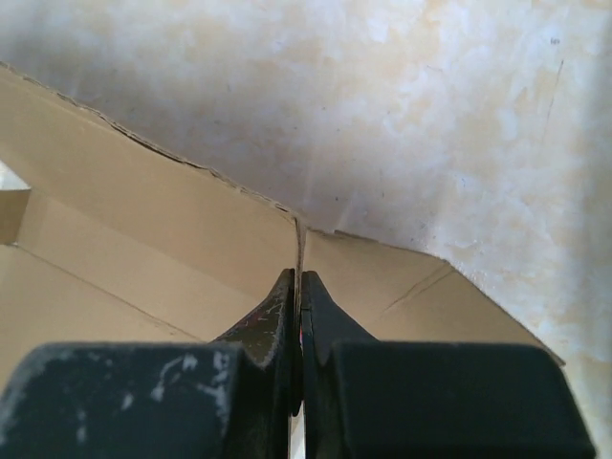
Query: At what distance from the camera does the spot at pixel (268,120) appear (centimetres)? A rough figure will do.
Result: Maybe 32 cm.
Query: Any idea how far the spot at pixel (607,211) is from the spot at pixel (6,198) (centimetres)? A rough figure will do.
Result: Just about 51 cm.
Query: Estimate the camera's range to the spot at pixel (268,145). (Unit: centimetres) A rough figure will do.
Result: I'd estimate 32 cm.
